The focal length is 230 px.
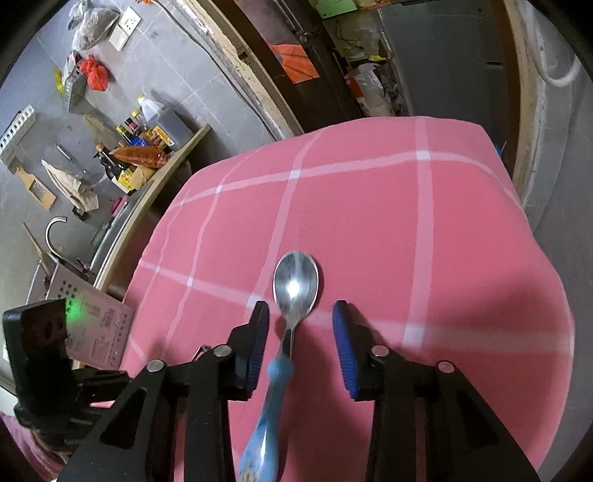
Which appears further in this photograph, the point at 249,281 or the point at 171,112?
the point at 171,112

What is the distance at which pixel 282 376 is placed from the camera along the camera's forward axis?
0.103 m

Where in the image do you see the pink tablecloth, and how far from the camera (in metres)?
[408, 223], 0.108 metres

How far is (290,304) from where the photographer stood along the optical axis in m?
0.129

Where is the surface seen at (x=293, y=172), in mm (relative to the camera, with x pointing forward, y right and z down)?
(178, -4, -63)

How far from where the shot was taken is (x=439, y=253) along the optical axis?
93 millimetres

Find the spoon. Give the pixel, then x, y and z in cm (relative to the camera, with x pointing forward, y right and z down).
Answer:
(293,297), at (13.0, -0.3, 2.7)

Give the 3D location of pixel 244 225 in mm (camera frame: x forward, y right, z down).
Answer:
(186, -45, -20)

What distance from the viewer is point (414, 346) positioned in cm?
8.3

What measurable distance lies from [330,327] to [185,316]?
0.466 ft

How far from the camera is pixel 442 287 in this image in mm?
86

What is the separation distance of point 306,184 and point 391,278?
96 millimetres

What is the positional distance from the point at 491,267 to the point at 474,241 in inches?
0.61

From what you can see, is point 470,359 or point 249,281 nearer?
point 470,359

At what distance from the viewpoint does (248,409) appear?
0.108 metres

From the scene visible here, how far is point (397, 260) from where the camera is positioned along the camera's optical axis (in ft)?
0.343

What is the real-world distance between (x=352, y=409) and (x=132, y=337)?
282 millimetres

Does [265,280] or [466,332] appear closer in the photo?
[466,332]

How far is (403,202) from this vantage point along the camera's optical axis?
0.376ft
